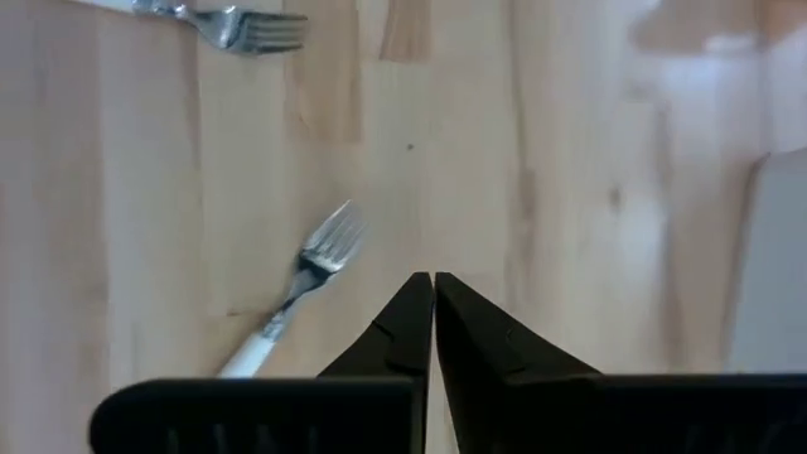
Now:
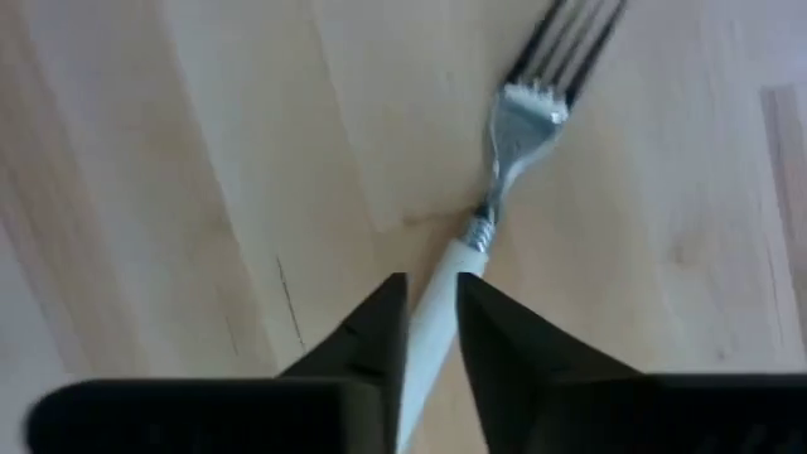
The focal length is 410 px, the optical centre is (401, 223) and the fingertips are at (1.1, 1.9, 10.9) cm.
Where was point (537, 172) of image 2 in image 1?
[314, 299]
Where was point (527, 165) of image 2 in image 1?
[309, 294]
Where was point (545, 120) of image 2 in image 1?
[324, 270]
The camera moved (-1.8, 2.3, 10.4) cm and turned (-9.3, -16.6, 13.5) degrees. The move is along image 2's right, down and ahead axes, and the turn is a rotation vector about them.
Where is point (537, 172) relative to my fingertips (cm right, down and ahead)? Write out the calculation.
Same point in image 1: (314, 299)
Lens distortion: small
With the camera's turn undone = (314, 299) rotated by (9.3, 16.6, -13.5) degrees = (446, 235)
Disparity in x = 446 - 537 = -91 px
Pixels from centre = 446 - 401 = 45 px
Depth = (focal length × move right - pixels from centre × move ahead) / disparity = (410 × (-1.8) - 45 × 10.4) / (-91) = (-738 - 468) / (-91) = -1206 / (-91) = 13.3 cm
Right of the camera = (x - centre x) × depth / focal length = (537 - 401) × 13.3 / 410 = 4.4 cm
Down from the camera = (y - centre y) × depth / focal length = (172 - 223) × 13.3 / 410 = -1.7 cm
From the fingertips = (right, down, depth) - fingertips = (4.4, -1.7, 13.3) - (1.1, 1.9, 10.9) = (3.3, -3.6, 2.4) cm
Is that point where the fingertips would close? no
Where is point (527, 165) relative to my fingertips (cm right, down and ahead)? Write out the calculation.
Same point in image 1: (309, 294)
Lens distortion: small
With the camera's turn undone = (309, 294) rotated by (9.3, 16.6, -13.5) degrees = (440, 231)
Disparity in x = 440 - 527 = -87 px
Pixels from centre = 440 - 401 = 39 px
Depth = (focal length × move right - pixels from centre × move ahead) / disparity = (410 × (-1.8) - 39 × 10.4) / (-87) = (-738 - 405.6) / (-87) = -1143.6 / (-87) = 13.1 cm
Right of the camera = (x - centre x) × depth / focal length = (527 - 401) × 13.1 / 410 = 4.0 cm
Down from the camera = (y - centre y) × depth / focal length = (165 - 223) × 13.1 / 410 = -1.9 cm
From the fingertips = (right, down, depth) - fingertips = (4.0, -1.9, 13.1) - (1.1, 1.9, 10.9) = (2.9, -3.8, 2.2) cm
Is that point where the fingertips would close? no
